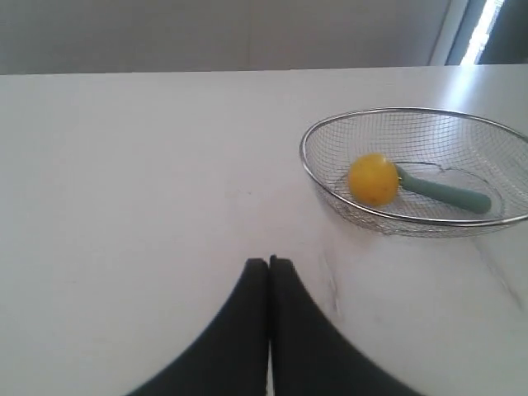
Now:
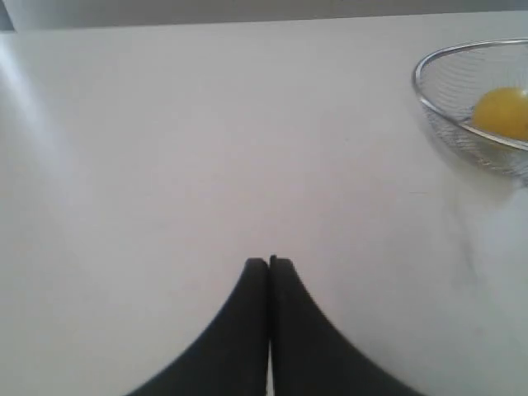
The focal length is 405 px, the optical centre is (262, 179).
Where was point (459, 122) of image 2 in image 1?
[330, 188]
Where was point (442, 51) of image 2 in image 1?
[321, 122]
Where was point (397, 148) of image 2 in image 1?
[287, 205]
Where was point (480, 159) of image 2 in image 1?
[348, 214]
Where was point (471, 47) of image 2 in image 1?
[343, 118]
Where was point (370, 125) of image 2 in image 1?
[266, 185]
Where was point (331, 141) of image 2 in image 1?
[234, 201]
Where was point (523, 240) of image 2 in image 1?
[375, 281]
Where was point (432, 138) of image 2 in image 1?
[315, 195]
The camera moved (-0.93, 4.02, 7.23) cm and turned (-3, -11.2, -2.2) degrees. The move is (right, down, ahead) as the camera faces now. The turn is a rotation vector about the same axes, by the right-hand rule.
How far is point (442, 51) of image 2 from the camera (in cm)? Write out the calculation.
Match in image 1: (321, 122)
Lens distortion: small
With the camera's turn undone = (321, 122) rotated by (3, 11.2, 2.2) degrees = (409, 101)
Parallax in y = 101 - 51 = 50 px
Pixels from centre = 101 - 179 = -78 px
Depth = (focal length * move down - pixels from centre * move ahead) / parallax = (405 * 4.02 - (-78) * 7.23) / 50 = (1628.1 - (-563.94)) / 50 = 2192.04 / 50 = 43.8 cm
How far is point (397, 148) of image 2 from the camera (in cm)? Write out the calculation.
Match in image 1: (287, 205)
Lens distortion: small
With the camera's turn undone = (287, 205) rotated by (3, 11.2, 2.2) degrees = (368, 187)
Parallax in y = 187 - 148 = 39 px
Pixels from centre = 187 - 179 = 8 px
Depth = (focal length * move down - pixels from centre * move ahead) / parallax = (405 * 4.02 - 8 * 7.23) / 39 = (1628.1 - 57.84) / 39 = 1570.26 / 39 = 40.3 cm
